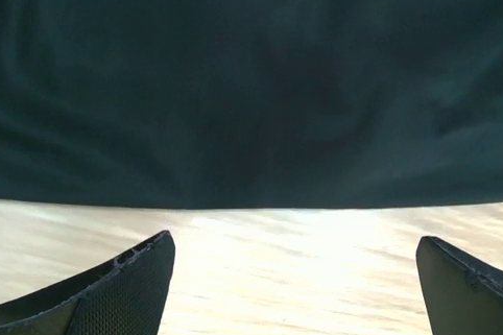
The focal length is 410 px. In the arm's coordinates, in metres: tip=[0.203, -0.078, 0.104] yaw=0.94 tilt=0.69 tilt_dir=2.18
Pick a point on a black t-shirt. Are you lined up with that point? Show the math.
Black t-shirt: at (175, 74)
Going straight down, the gripper lands at: (257, 190)
Gap right in the image ≈ -0.041 m
Gap up in the image ≈ 0.063 m
Image right, in the arm's axes = (cos(yaw), sin(yaw)) = (cos(0.94), sin(0.94)) = (0.590, 0.808)
Image up, in the arm's axes = (-sin(yaw), cos(yaw)) = (-0.808, 0.590)
Move = gap right × image right + gap up × image up = -0.041 × (0.590, 0.808) + 0.063 × (-0.808, 0.590) = (-0.075, 0.004) m
New position = tip + move = (0.203, -0.078) + (-0.075, 0.004) = (0.128, -0.074) m
Distance to move = √((-0.075)² + 0.004²) = 0.075 m
Lined up (within 0.02 m)? 0.075 ≥ 0.02, so no
